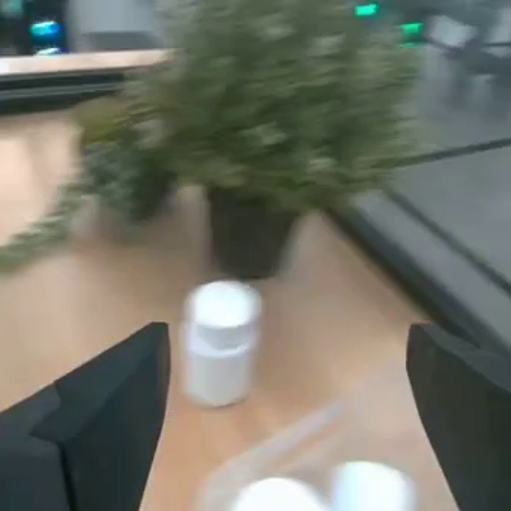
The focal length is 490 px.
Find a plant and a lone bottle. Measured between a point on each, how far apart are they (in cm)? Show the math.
Plant: pixel (272, 111), depth: about 25.6 cm
Lone bottle: pixel (218, 344), depth: about 26.5 cm
Difference in the image plane: about 12.7 cm
Depth difference = 26.5 - 25.6 = 0.9 cm
Total distance = sqrt(difference in the image plane^2 + depth difference^2) = sqrt(12.7^2 + 0.9^2) = 12.7 cm
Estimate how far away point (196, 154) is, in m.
0.270
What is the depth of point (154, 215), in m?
0.431
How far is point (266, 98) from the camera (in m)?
0.252
